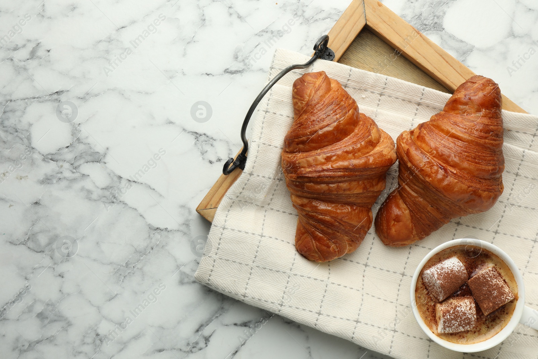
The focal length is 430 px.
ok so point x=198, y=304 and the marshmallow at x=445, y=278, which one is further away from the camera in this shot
point x=198, y=304
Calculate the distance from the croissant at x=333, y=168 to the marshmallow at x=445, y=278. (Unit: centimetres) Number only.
11.4
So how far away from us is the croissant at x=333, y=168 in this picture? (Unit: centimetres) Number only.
31.1
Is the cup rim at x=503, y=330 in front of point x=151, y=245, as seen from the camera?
Yes.
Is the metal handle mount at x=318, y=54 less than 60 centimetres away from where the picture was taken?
Yes.
